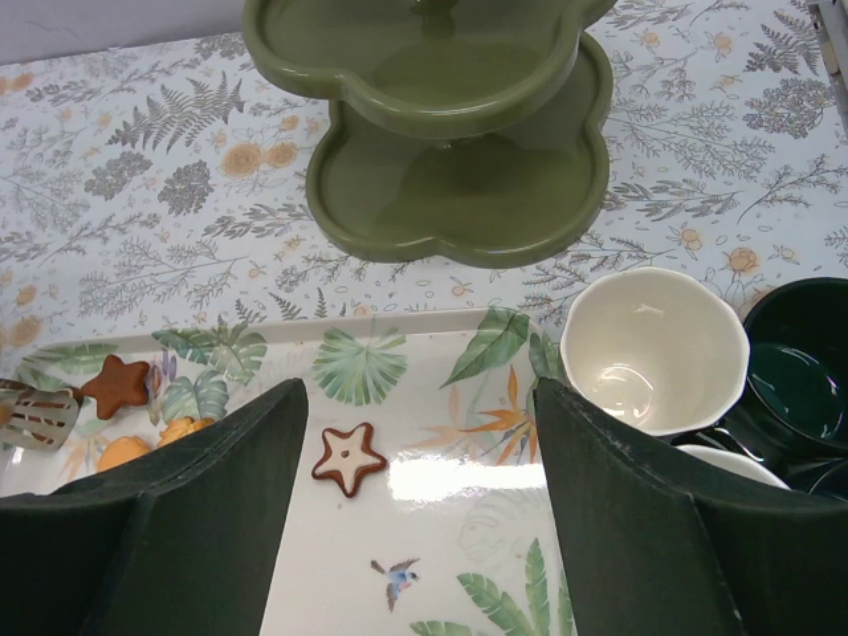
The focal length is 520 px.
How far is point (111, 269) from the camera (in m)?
0.475
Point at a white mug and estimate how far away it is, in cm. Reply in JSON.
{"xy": [655, 347], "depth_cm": 27.2}
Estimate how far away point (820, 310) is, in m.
0.281
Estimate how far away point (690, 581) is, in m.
0.063
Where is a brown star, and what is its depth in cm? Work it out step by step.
Location: (115, 387)
Edge pixels: (83, 385), (146, 390)
Apparent size = √((146 - 83)² + (390 - 385)²) = 63 px
Real size ≈ 5.1 cm
Distance = focal length × real size / apparent size = 520 × 5.1 / 63 = 42.1 cm
